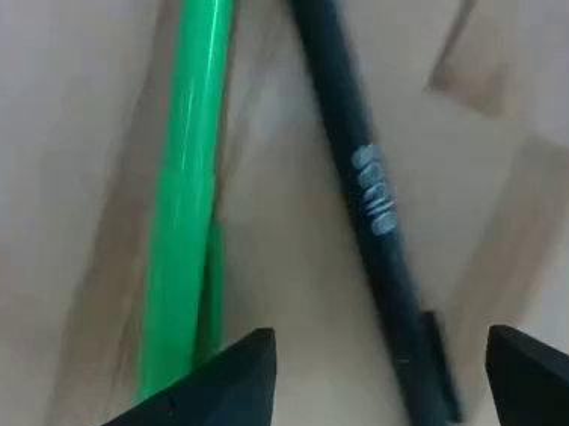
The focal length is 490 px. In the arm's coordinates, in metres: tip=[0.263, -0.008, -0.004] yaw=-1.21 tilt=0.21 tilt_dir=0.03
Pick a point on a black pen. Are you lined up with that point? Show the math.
Black pen: at (411, 330)
Spot straight below the gripper: (390, 348)
Offset right in the image ≈ 0.005 m
Offset up in the image ≈ 0.005 m
Image right, in the arm's axes = (cos(yaw), sin(yaw)) = (cos(-1.21), sin(-1.21)) = (0.353, -0.936)
Image up, in the arm's axes = (-sin(yaw), cos(yaw)) = (0.936, 0.353)
Move = offset right · image right + offset up · image up = 0.005 · (0.353, -0.936) + 0.005 · (0.936, 0.353) = (0.006, -0.003) m
Target = tip + move = (0.263, -0.008) + (0.006, -0.003) = (0.269, -0.011) m
Distance to move = √(0.006² + (-0.003)²) = 0.007 m
Lined up (within 0.02 m)? 0.007 < 0.02, so yes
